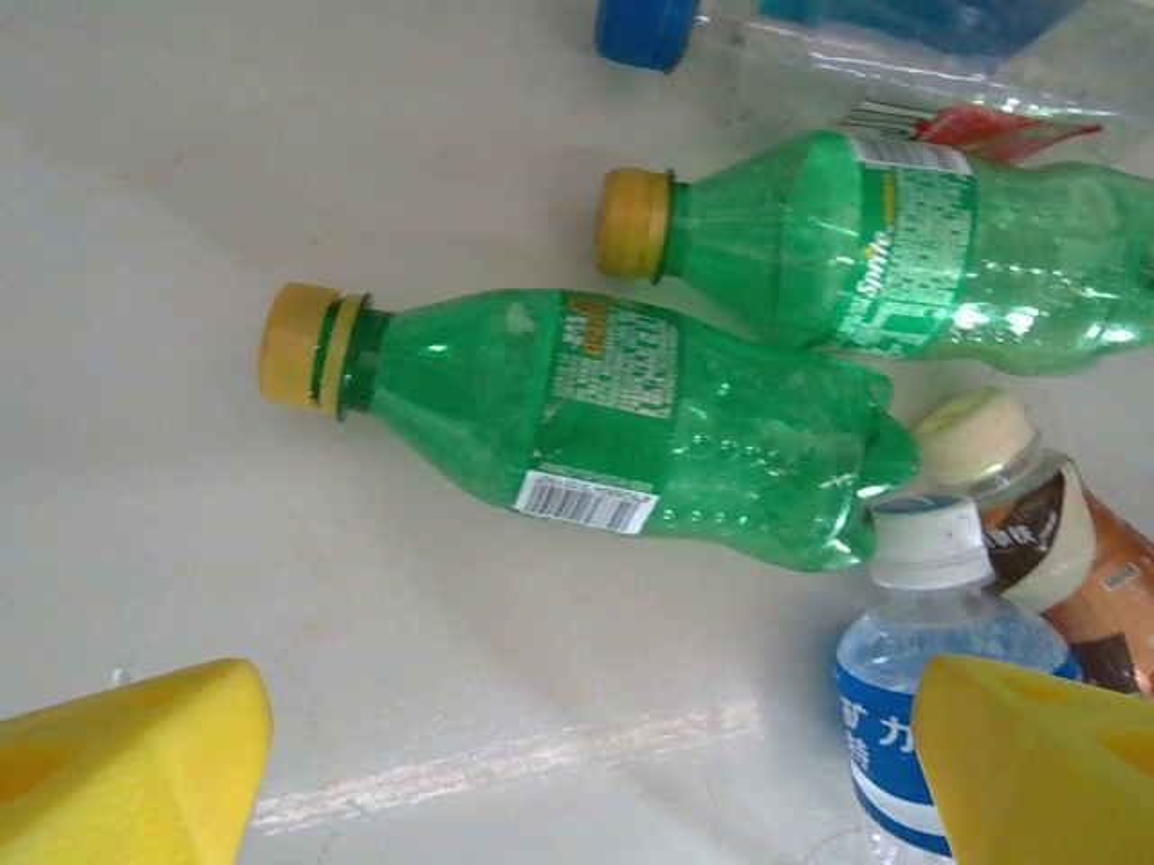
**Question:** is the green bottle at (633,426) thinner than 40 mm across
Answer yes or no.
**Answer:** no

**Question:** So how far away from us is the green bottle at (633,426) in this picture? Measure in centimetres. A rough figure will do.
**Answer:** about 16 cm

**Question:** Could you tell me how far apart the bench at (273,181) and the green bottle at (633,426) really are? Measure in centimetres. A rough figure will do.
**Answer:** about 13 cm

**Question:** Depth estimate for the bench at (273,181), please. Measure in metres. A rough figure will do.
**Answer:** about 0.20 m

